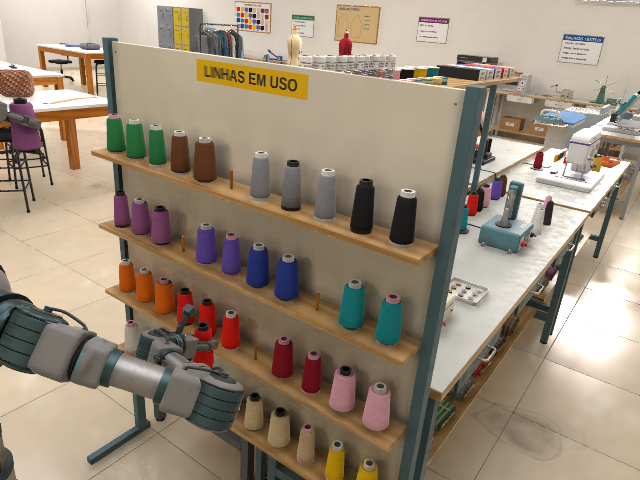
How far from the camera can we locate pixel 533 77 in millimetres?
9021

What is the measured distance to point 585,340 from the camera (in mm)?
3266

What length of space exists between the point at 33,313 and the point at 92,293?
2.649m

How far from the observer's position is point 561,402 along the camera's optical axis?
105.97 inches

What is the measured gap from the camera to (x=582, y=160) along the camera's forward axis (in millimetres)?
3327

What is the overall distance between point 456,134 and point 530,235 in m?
1.472

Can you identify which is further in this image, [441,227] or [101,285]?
[101,285]

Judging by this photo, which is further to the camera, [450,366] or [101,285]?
[101,285]

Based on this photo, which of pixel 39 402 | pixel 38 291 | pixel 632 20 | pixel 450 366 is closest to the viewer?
pixel 450 366

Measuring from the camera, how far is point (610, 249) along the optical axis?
186.66 inches

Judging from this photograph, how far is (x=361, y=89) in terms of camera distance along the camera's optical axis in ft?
3.892

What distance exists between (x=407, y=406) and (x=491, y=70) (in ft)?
6.013

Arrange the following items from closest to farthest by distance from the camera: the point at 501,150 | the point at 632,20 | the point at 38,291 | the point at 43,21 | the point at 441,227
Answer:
the point at 441,227 → the point at 38,291 → the point at 501,150 → the point at 632,20 → the point at 43,21

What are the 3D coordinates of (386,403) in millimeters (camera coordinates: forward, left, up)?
(1314, -168, -413)

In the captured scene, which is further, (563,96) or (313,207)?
(563,96)

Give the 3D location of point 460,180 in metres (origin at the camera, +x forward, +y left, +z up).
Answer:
(1.092, -0.295, 0.125)

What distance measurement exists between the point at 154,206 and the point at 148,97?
364 millimetres

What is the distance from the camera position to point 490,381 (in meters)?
2.812

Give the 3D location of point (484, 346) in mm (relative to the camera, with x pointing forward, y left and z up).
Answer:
(1632, -517, -334)

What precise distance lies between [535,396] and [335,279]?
1862 millimetres

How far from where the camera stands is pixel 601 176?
353.7 cm

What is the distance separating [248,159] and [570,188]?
2.576 metres

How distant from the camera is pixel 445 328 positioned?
1.665 m
